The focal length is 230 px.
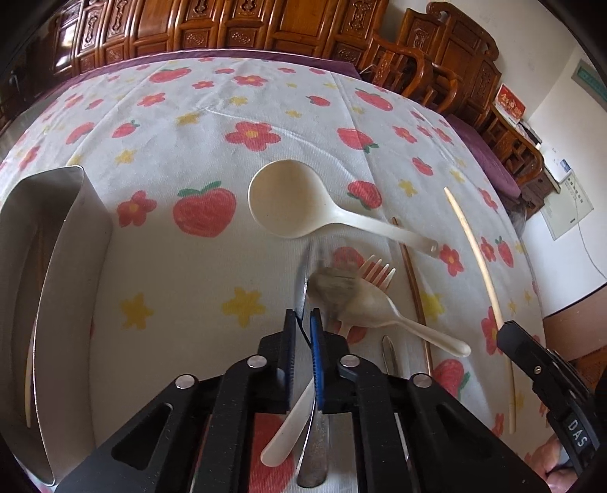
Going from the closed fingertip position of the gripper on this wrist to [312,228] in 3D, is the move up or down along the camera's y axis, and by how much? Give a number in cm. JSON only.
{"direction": "up", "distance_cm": 5.7}

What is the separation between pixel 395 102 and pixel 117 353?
56.4 cm

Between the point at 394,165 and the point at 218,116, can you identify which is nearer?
the point at 218,116

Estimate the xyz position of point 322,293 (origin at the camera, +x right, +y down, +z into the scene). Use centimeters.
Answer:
(1.2, 2.3, 14.9)

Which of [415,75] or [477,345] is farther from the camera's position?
[415,75]

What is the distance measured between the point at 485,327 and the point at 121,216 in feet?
1.133

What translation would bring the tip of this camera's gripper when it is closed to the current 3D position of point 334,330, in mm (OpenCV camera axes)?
(20, 11, 12)

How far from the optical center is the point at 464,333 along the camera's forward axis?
167 millimetres

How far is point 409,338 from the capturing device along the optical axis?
0.502ft

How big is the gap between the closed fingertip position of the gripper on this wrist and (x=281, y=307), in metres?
0.019

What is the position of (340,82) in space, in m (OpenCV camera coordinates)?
(0.073, -0.343, 0.356)

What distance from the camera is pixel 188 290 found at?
0.435 ft

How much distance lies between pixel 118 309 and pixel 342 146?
0.259m

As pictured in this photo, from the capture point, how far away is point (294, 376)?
12.5cm

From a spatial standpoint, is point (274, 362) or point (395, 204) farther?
point (395, 204)

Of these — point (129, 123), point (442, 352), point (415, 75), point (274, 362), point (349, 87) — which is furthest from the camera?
point (415, 75)

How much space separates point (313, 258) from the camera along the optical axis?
0.164 m

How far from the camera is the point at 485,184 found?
326 mm

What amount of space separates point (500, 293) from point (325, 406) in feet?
0.887

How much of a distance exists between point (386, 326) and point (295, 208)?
10.7 cm

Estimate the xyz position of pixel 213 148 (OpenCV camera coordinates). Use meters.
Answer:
(-0.085, -0.104, 0.192)

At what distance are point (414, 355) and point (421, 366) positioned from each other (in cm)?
1.1

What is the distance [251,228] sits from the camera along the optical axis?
0.535 ft

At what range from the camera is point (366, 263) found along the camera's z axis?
6.82 inches

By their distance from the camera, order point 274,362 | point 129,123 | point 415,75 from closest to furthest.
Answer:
1. point 274,362
2. point 129,123
3. point 415,75

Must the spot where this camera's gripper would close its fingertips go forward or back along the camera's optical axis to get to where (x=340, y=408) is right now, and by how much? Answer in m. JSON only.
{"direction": "back", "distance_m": 0.065}

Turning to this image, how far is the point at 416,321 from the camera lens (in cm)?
16.1
